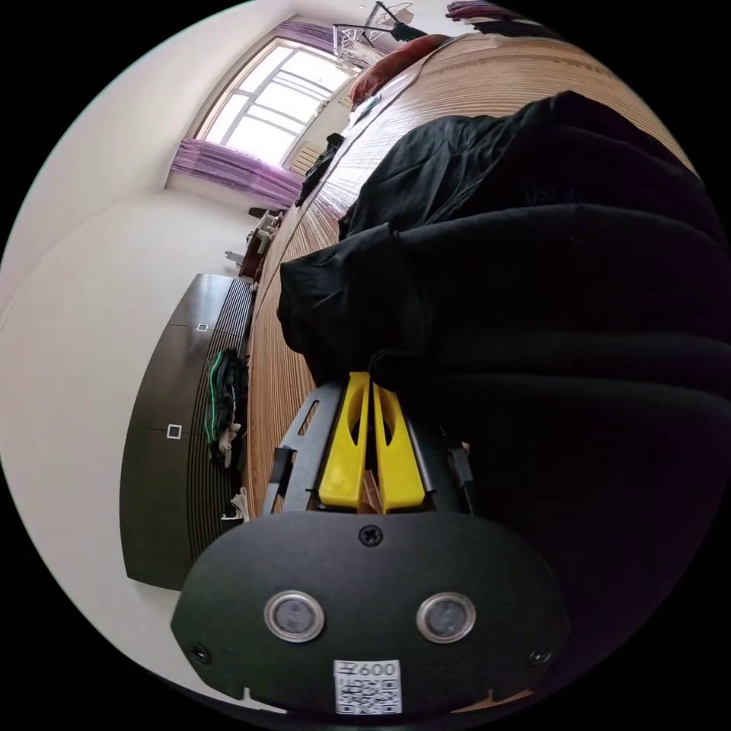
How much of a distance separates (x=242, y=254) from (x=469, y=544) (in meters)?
2.74

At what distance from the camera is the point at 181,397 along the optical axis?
3.033 feet

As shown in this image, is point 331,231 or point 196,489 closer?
point 331,231

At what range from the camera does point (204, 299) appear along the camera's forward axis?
1.41 meters

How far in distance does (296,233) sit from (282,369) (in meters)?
0.53

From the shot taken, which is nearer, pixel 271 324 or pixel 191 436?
pixel 271 324

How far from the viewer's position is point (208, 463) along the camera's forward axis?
81.9cm

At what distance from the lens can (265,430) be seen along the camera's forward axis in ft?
1.46

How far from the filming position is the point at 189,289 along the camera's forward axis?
1397 mm

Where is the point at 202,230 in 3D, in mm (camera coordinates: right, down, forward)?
(-2326, -1959, 2052)

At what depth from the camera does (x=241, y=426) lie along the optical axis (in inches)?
25.13

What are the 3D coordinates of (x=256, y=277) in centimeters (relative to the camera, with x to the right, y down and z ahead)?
(-112.0, -92.3, 183.3)

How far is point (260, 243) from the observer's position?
1.78 metres

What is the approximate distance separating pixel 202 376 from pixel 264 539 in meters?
1.42

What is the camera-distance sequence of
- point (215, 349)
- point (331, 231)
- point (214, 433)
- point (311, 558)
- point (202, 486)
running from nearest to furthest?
point (311, 558) → point (331, 231) → point (214, 433) → point (202, 486) → point (215, 349)

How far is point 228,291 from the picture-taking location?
1.62 meters

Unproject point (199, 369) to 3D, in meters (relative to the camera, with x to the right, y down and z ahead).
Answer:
(-1.046, -0.010, 1.079)

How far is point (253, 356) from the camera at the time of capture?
72.4 centimetres

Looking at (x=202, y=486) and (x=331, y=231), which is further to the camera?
(x=202, y=486)

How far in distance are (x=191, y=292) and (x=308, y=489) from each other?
2136 mm

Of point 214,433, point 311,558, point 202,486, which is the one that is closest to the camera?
point 311,558

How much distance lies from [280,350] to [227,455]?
2.184 ft

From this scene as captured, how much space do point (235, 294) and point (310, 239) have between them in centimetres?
162.6
